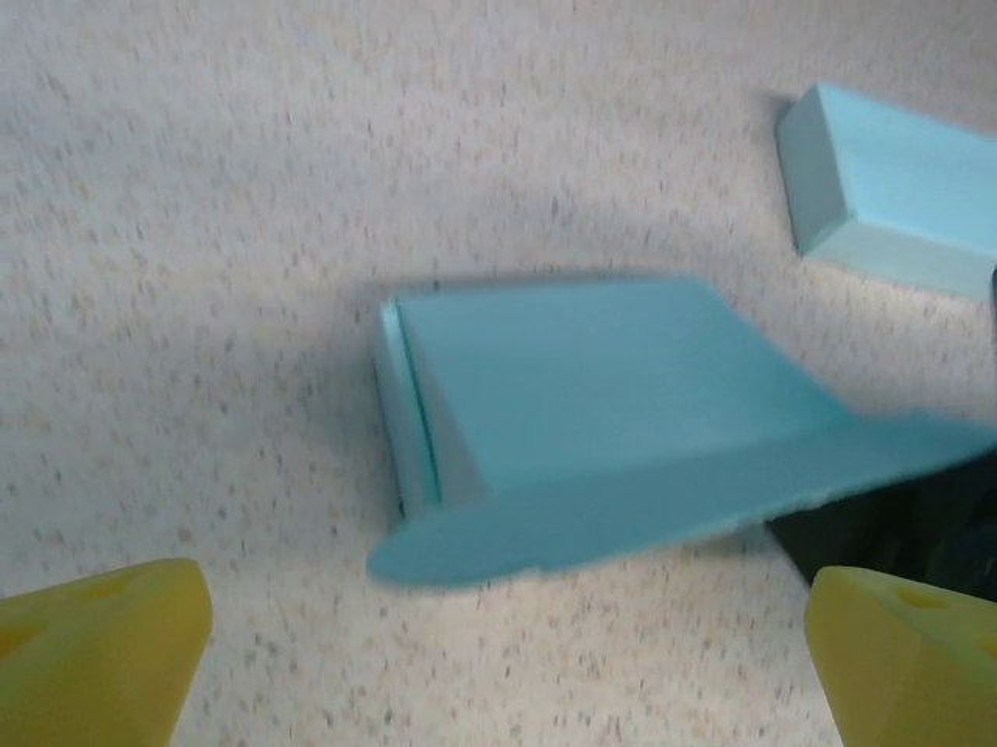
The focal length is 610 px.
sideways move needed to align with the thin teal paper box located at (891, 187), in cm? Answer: Right by 22.4 cm.
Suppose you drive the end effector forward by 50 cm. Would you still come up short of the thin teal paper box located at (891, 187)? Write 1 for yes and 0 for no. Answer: 0
